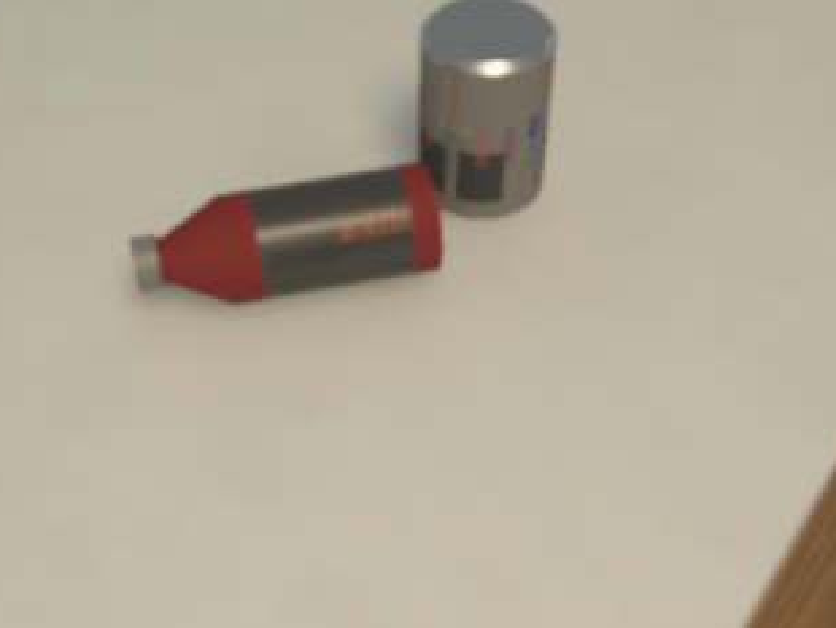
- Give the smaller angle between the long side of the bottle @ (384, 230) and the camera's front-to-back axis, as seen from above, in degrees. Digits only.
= 75
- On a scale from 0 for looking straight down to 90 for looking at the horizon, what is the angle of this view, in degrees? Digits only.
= 44
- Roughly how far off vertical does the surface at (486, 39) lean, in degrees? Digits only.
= 90
